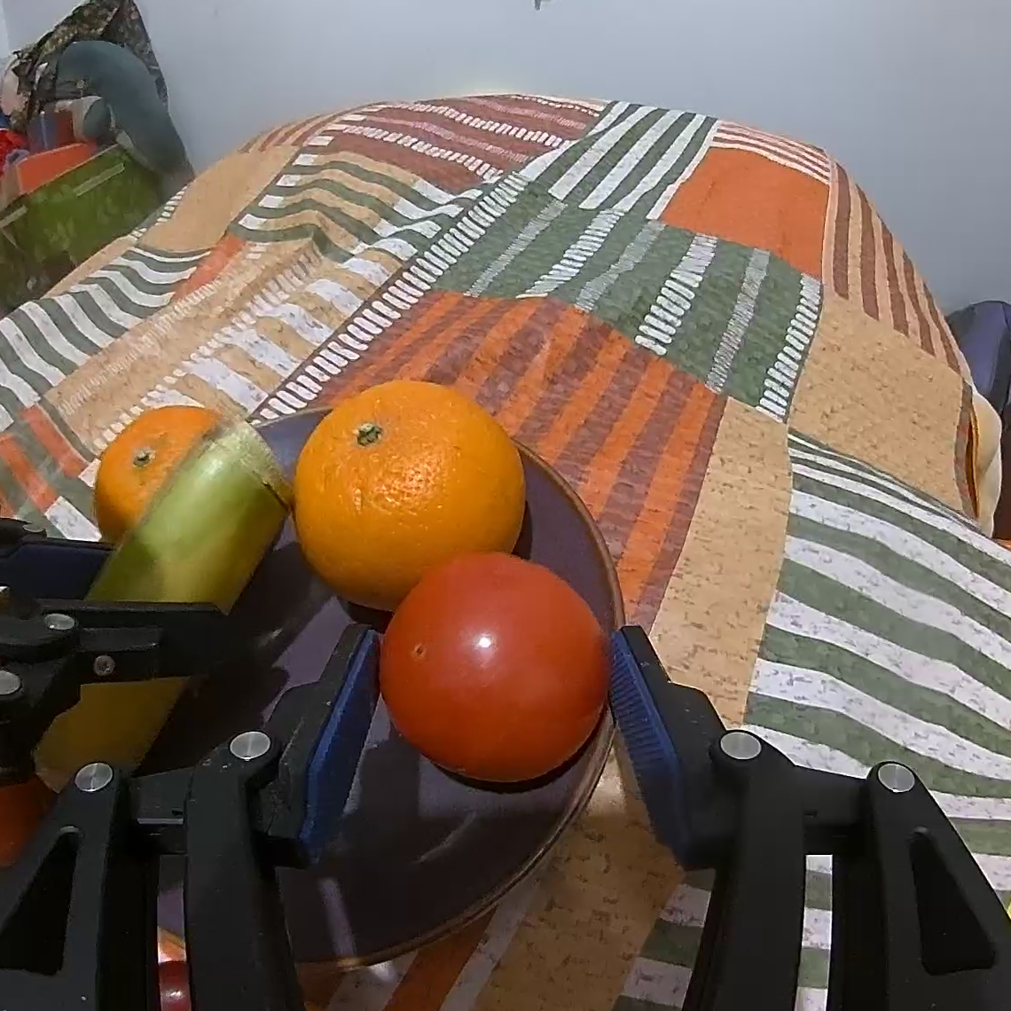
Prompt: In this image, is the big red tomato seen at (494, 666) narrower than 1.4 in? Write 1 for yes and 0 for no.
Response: 0

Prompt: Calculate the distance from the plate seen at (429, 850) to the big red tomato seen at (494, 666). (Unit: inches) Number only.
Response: 2.2

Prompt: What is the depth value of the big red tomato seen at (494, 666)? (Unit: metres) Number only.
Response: 0.091

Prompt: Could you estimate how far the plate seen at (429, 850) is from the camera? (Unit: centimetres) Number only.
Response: 10.7

